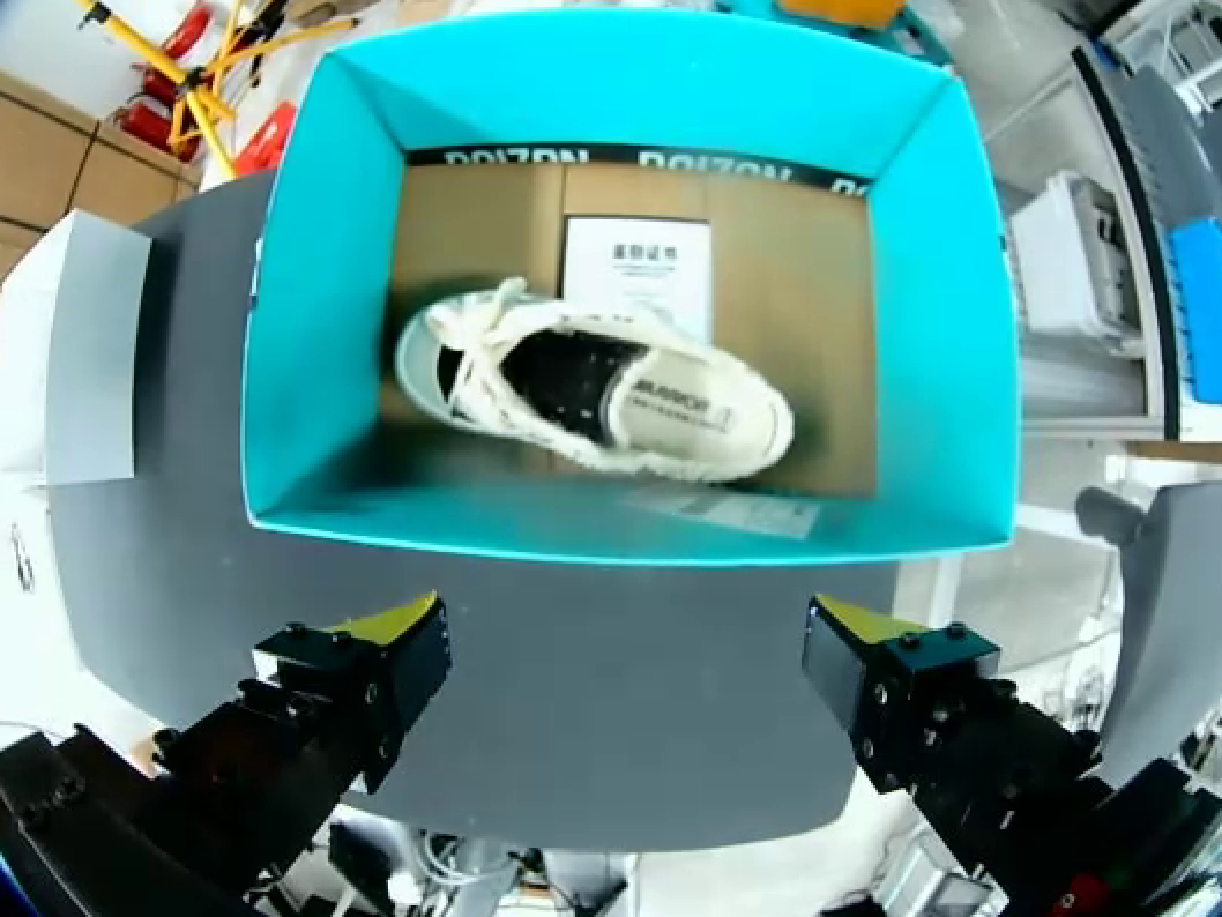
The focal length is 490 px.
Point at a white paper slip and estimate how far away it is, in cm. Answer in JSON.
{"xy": [624, 262], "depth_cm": 34.4}
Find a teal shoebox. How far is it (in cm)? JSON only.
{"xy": [405, 95], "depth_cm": 24.7}
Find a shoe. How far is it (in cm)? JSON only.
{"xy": [615, 393], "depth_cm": 25.7}
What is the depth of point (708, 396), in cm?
30.4
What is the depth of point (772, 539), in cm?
21.5
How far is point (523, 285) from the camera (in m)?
0.28
